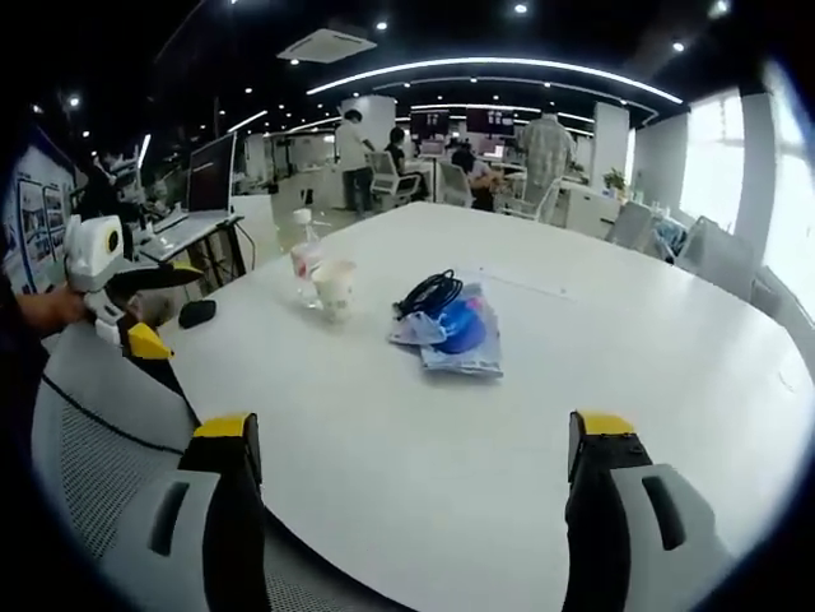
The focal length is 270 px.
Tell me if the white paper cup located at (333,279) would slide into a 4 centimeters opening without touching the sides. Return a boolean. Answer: false
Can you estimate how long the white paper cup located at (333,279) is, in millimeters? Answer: roughly 94 millimeters
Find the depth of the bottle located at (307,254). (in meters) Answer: roughly 0.425 meters
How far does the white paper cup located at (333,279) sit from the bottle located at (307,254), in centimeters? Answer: roughly 8.0 centimeters
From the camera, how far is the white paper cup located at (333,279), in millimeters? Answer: roughly 394 millimeters
